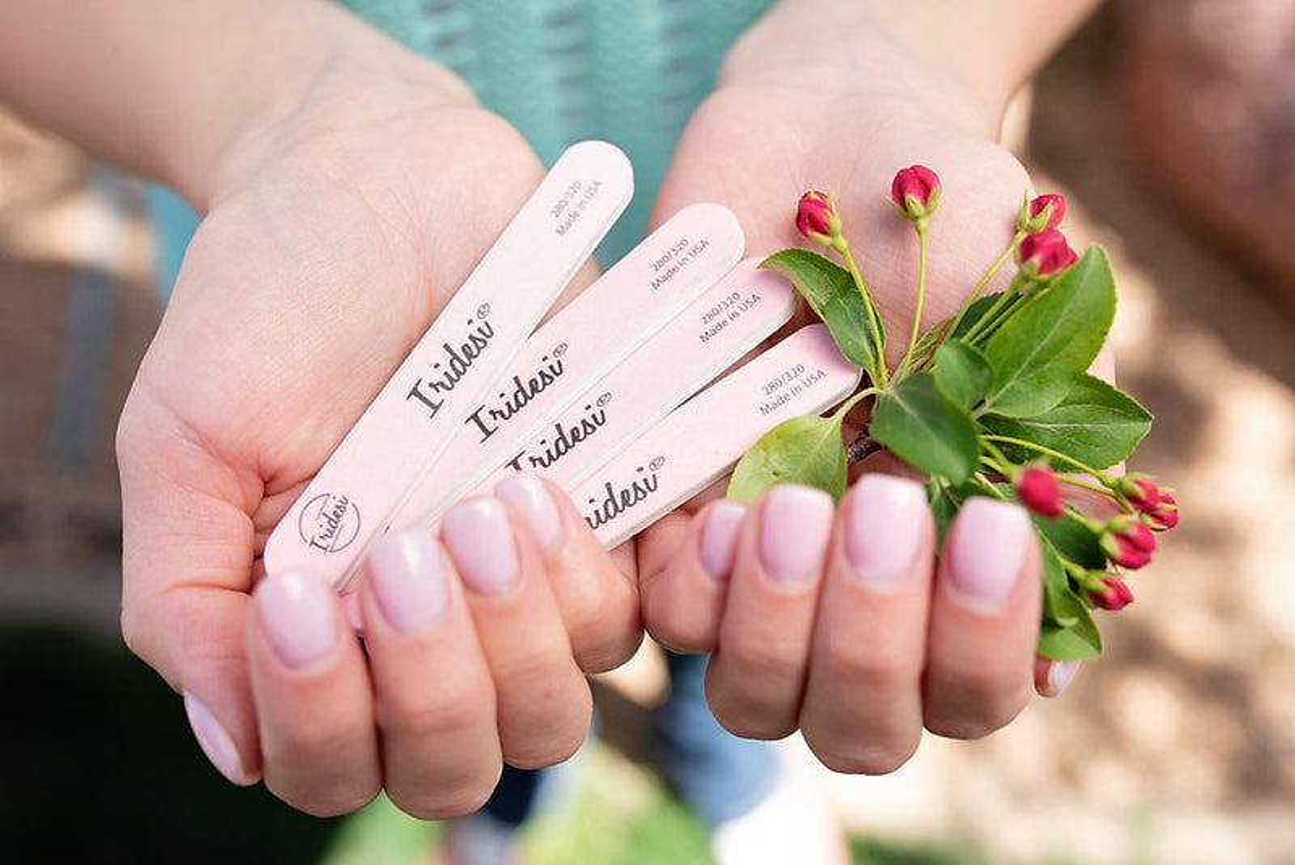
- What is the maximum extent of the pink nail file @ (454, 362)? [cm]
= 8.8
